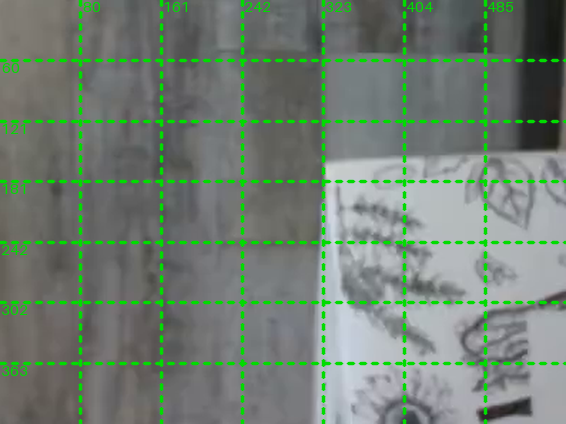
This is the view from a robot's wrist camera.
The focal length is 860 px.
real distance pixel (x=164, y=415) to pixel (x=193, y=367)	29 mm
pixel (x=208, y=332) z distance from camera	437 mm
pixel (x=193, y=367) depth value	438 mm
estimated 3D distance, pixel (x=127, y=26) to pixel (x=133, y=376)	175 mm
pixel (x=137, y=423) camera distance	441 mm
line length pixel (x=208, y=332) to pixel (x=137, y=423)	60 mm
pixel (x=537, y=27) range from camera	415 mm
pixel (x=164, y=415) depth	441 mm
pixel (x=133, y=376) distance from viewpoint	440 mm
